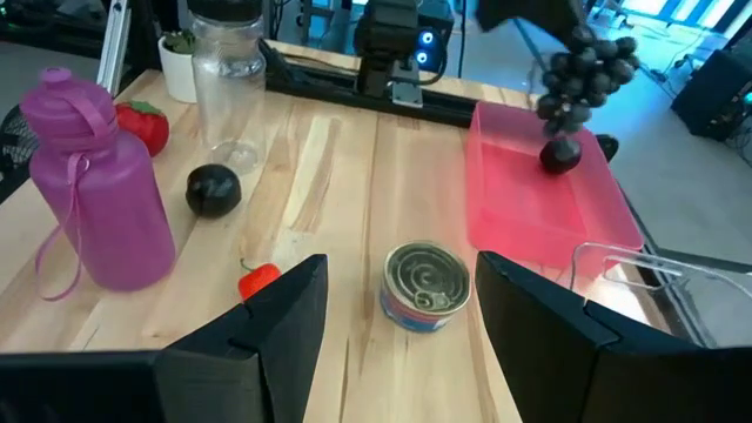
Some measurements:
> Along the approach direction, how far must the gripper still advance to reach the can near 428,283?
About 8.6 inches along the axis.
> Which way is the can near 428,283, left or right of the gripper jaws?
For the can near 428,283, it's right.
> Based on the wrist camera, what up or down move of the end effector aligns it with the can near 428,283?
The can near 428,283 is 5.4 inches down.
